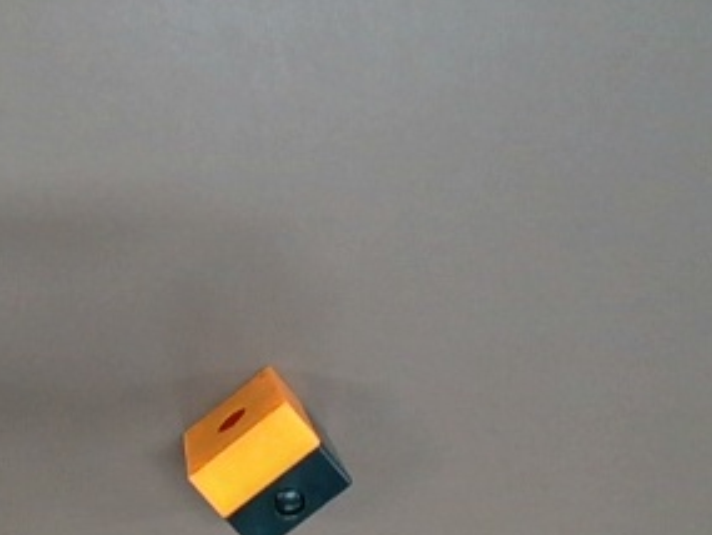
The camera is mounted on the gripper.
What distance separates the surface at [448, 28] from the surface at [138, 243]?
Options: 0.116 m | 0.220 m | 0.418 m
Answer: 0.220 m
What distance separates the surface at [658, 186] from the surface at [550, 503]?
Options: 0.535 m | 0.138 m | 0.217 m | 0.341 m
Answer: 0.217 m
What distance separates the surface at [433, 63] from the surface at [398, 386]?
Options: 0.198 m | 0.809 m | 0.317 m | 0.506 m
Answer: 0.198 m
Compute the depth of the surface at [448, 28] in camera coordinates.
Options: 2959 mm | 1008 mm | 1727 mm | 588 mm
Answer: 588 mm
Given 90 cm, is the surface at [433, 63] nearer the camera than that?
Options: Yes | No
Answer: Yes
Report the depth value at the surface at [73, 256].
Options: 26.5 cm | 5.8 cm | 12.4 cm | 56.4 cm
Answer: 56.4 cm
